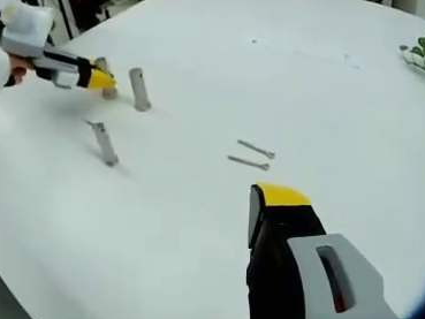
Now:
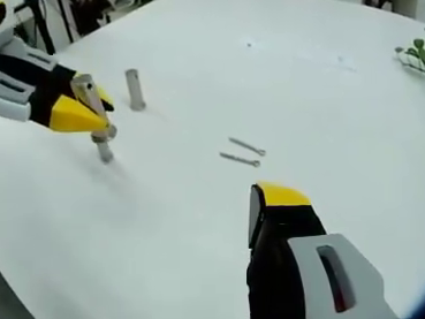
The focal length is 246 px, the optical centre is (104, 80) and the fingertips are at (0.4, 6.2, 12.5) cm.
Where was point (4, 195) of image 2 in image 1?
[5, 197]
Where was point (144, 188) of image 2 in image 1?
[150, 191]
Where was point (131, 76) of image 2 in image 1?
[136, 75]
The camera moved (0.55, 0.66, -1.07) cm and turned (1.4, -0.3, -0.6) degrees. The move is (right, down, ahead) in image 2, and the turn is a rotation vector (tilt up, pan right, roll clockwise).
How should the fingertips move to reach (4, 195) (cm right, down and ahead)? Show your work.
Match in image 1: (5, 197)
Lens distortion: too large to triangulate
Depth ≈ 28.4 cm
Right of the camera ≈ -13.5 cm
Down from the camera ≈ 15.4 cm
Offset = (right, down, depth) - fingertips = (-13.5, 15.4, 28.4) - (0.4, 6.2, 12.5) = (-13.9, 9.2, 15.9) cm
Would closing now pinch that exact spot? no
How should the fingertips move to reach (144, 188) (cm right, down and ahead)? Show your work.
Match in image 1: (150, 191)
Lens distortion: too large to triangulate
Depth ≈ 25.4 cm
Right of the camera ≈ 4.5 cm
Down from the camera ≈ 12.1 cm
Offset = (right, down, depth) - fingertips = (4.5, 12.1, 25.4) - (0.4, 6.2, 12.5) = (4.1, 5.9, 12.9) cm
Would closing now pinch that exact spot? no
